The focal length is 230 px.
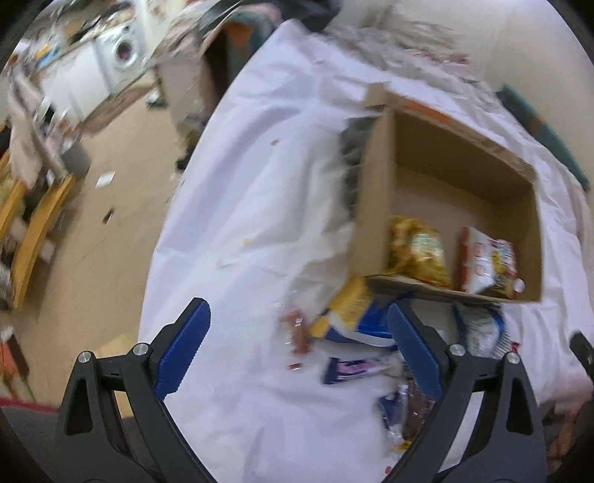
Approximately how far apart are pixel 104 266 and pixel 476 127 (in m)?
1.492

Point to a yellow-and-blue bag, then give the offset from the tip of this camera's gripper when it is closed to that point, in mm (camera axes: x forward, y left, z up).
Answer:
(349, 308), offset (58, -44, -27)

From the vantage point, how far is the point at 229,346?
20.0 cm

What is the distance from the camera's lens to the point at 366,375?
19.6cm

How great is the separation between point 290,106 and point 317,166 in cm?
14.8

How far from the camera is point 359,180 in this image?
30.2 cm

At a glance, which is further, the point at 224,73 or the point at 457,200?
the point at 224,73

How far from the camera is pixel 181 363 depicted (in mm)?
70

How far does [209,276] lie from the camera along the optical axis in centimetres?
23.6

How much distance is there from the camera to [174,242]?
246mm

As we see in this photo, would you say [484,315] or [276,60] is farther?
[276,60]

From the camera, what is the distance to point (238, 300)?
0.733 ft

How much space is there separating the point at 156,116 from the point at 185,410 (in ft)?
5.510

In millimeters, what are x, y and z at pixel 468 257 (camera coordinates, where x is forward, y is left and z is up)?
(255, -237, -27)

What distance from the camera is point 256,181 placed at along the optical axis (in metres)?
0.301

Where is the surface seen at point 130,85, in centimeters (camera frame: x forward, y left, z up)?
(153.2, 182.2, 165.3)

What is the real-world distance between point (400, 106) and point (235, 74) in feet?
1.267

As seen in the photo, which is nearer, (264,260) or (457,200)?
(264,260)
